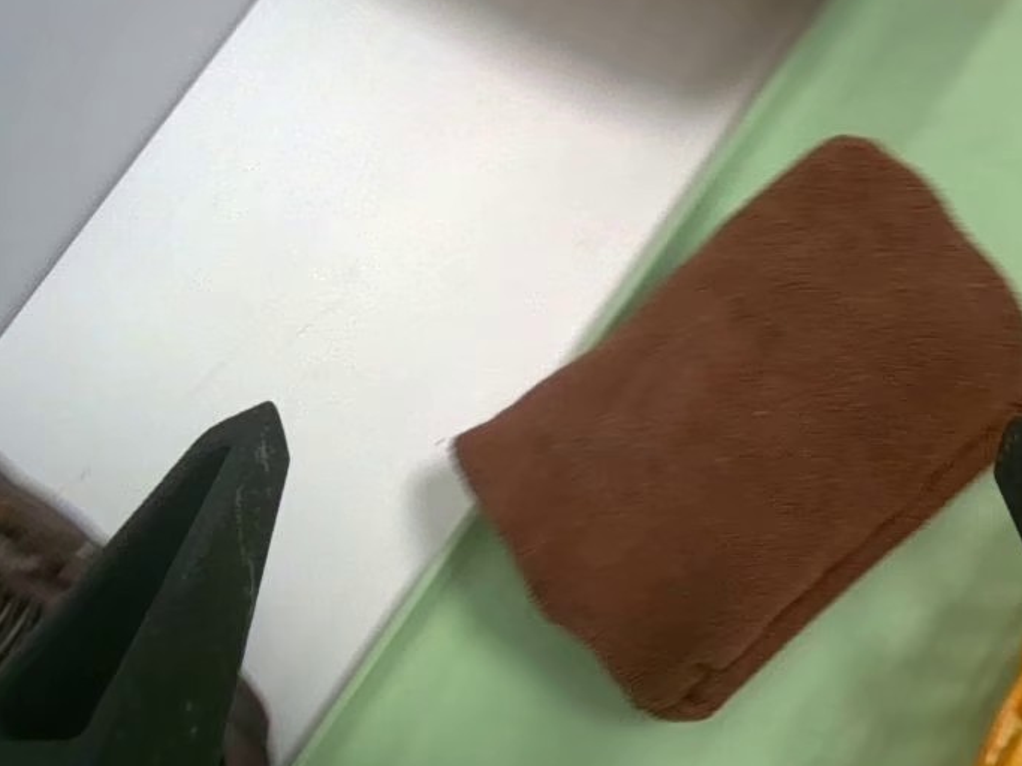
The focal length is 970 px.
### longest dimension the brown cloth located at (708, 473)
Answer in cm.
It measures roughly 12.1 centimetres.

### From this photo, how wide is the brown cloth located at (708, 473), in cm?
Something like 8.1 centimetres.

### So how far away from us is the brown cloth located at (708, 473) in this picture, in cm?
I'd say 20.4 centimetres.

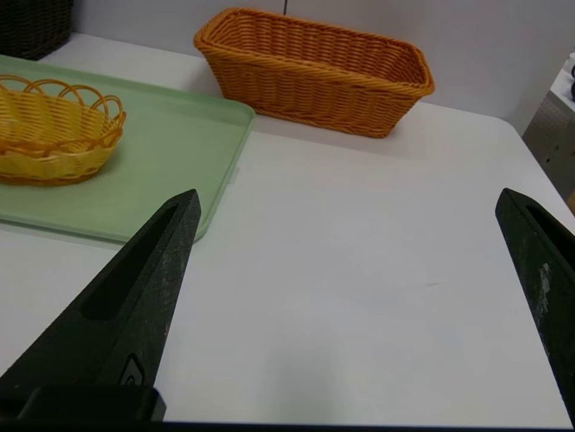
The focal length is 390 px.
### longest dimension the wicker basket located at (338, 78)
Answer in cm.
It measures roughly 25.8 centimetres.

### So how far away from us is the small yellow scalloped wicker bowl located at (24, 137) in this picture, in cm?
I'd say 36.3 centimetres.

